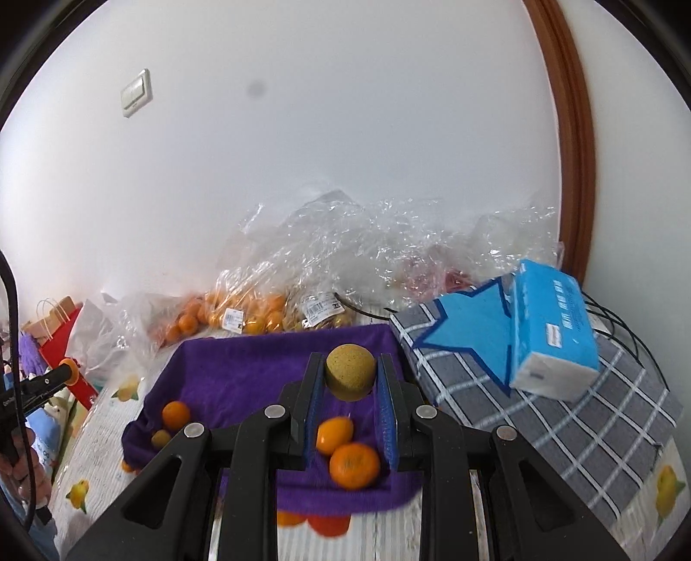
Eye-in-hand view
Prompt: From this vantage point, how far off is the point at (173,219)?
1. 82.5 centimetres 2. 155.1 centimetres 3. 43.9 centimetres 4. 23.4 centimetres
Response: 3

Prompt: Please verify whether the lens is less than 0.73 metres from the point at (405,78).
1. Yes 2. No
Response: 1

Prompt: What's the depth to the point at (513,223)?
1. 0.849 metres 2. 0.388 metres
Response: 2

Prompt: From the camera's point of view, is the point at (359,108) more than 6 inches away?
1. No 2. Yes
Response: 2

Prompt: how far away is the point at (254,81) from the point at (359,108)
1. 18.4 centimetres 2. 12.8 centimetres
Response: 1

